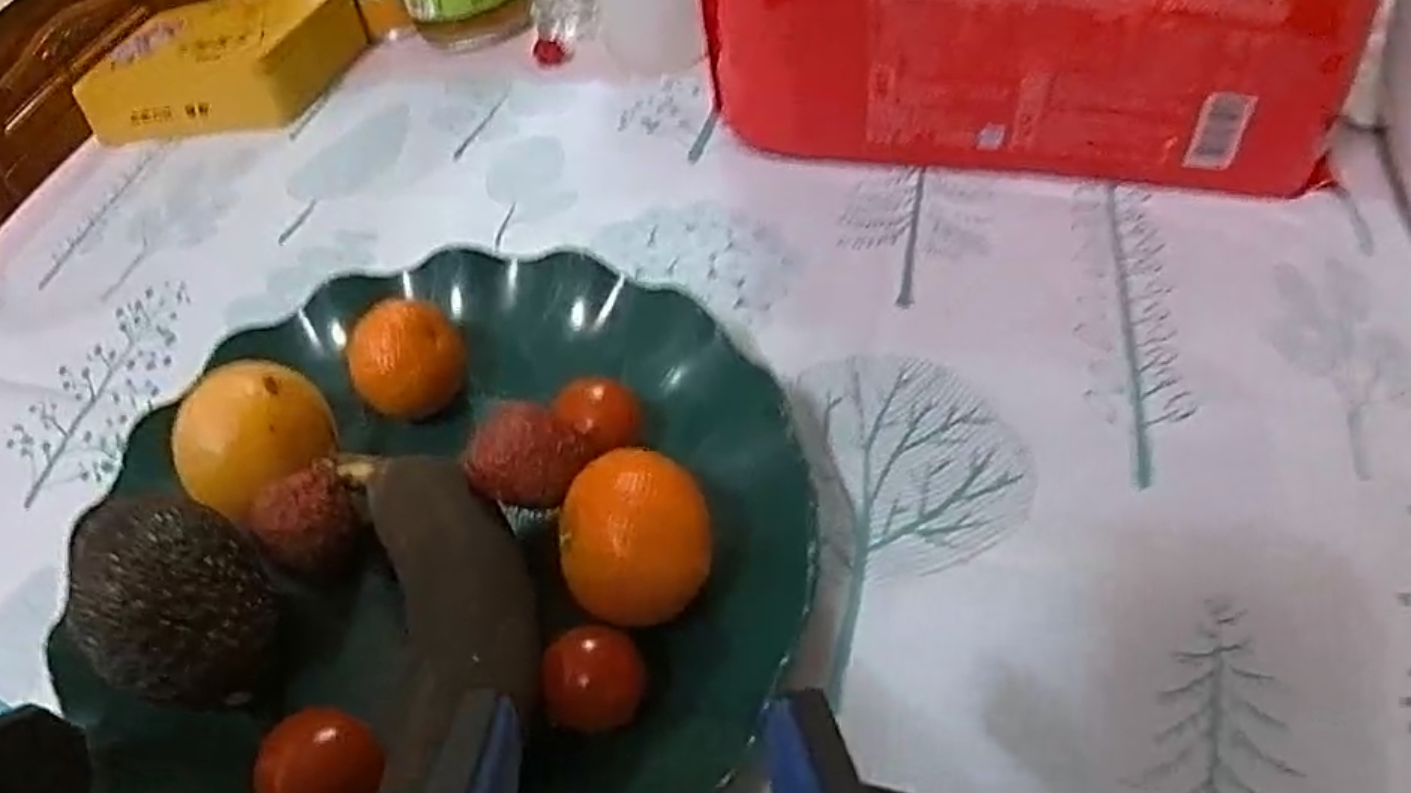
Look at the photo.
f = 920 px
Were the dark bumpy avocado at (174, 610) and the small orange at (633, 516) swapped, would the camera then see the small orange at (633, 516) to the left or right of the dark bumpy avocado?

left

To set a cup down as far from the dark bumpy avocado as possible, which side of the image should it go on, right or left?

right

